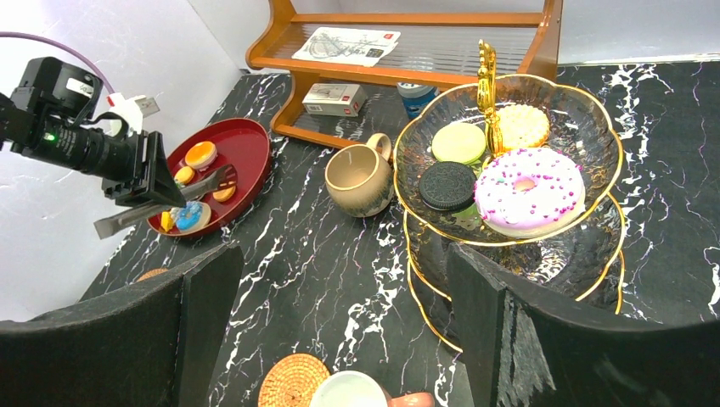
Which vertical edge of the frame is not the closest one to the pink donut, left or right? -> left
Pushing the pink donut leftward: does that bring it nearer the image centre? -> yes
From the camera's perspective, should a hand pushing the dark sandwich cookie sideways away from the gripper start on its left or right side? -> left
